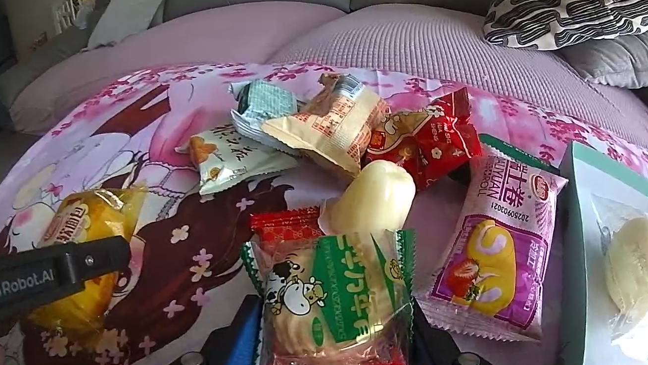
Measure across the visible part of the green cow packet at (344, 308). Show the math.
Physical span ≈ 5.2 cm
Opposite edges: (262, 314), (410, 304)
Apparent span = √((410 - 262)² + (314 - 304)²) = 148 px
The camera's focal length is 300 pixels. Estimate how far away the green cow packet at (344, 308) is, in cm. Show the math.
Depth = focal length × physical span / apparent span = 300 × 5.2 / 148 = 10.5 cm
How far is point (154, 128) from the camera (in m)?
0.238
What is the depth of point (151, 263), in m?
0.155
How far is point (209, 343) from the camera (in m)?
0.082
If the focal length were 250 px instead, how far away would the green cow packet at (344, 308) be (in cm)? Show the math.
Depth = focal length × physical span / apparent span = 250 × 5.2 / 148 = 8.8 cm
